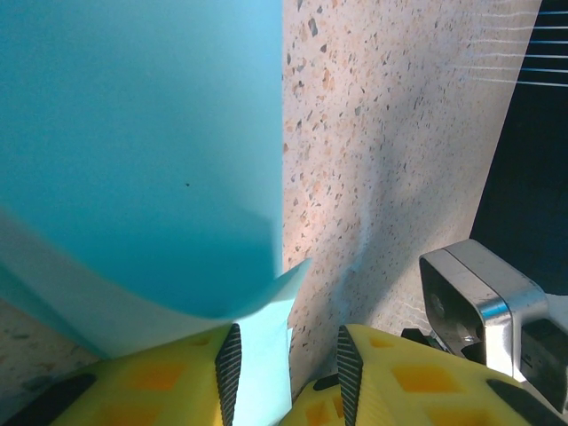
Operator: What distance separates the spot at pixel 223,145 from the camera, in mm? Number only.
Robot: 78
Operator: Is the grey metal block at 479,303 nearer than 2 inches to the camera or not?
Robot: no
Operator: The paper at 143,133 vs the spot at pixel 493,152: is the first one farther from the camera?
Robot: no
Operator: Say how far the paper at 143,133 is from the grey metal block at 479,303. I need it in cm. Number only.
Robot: 11
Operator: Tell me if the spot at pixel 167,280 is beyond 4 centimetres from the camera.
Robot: yes
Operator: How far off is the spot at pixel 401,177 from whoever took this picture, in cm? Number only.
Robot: 19
